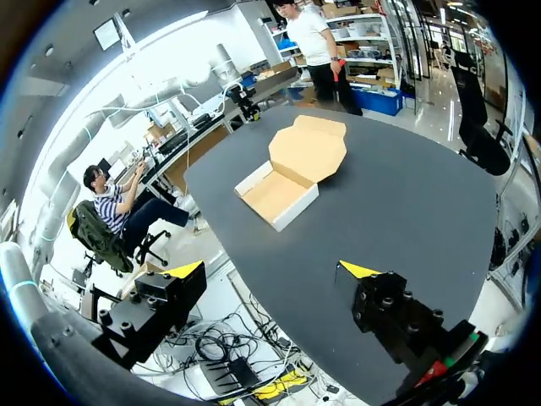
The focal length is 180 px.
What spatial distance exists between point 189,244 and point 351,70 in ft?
12.165

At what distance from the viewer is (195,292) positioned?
91 millimetres

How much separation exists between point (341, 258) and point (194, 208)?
169.7 centimetres

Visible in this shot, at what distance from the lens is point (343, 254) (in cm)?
32.1

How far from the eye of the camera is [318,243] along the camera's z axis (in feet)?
1.171

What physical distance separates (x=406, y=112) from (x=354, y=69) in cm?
138.8

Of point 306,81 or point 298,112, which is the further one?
point 306,81

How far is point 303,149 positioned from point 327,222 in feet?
0.694

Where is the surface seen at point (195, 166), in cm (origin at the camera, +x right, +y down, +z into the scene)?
(-39.3, -19.1, 83.7)

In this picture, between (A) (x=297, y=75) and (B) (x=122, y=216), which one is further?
(A) (x=297, y=75)

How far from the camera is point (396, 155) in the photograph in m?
0.417

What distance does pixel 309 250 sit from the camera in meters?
0.354

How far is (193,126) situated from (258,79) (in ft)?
4.418

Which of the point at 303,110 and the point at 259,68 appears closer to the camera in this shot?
the point at 303,110

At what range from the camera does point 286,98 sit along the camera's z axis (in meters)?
2.450

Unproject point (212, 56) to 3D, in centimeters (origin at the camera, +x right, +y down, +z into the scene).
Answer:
(-25.5, -62.5, 53.0)

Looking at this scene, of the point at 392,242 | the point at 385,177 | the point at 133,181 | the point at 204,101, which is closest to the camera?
the point at 392,242

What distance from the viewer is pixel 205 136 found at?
155.0 centimetres

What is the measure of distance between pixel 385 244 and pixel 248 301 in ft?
3.256

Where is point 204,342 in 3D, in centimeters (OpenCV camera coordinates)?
(-42.7, 87.3, 80.8)

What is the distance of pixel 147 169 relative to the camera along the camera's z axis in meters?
1.259

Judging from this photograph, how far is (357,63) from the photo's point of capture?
214.3 cm

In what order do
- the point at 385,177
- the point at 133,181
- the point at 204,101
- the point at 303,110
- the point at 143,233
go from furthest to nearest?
the point at 204,101 → the point at 143,233 → the point at 133,181 → the point at 303,110 → the point at 385,177
